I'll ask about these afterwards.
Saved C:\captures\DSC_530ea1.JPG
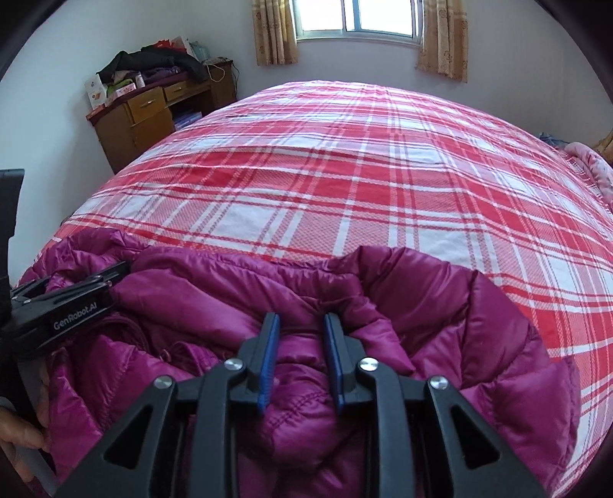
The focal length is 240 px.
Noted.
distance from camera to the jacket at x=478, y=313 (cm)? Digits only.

9

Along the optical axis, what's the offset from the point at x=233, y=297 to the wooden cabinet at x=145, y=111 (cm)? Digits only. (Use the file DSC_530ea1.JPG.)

88

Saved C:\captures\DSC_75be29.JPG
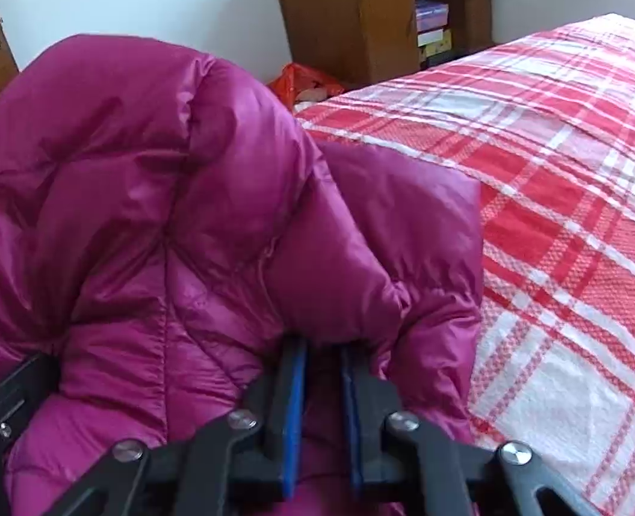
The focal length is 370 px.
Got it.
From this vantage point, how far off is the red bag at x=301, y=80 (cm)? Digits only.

149

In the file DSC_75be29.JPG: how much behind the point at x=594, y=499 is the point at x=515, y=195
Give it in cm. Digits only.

10

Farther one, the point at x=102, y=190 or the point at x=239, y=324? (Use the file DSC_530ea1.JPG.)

point at x=102, y=190

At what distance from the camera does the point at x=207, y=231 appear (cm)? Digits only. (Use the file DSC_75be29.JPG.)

12

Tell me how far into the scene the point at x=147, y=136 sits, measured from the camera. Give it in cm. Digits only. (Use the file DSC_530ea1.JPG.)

110

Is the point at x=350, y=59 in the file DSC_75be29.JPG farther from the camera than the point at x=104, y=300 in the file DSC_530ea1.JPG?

yes

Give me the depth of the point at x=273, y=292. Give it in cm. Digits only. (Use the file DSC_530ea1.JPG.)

12

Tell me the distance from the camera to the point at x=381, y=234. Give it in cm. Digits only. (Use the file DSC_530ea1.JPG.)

17

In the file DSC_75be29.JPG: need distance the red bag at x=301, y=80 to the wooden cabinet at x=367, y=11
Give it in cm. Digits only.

43

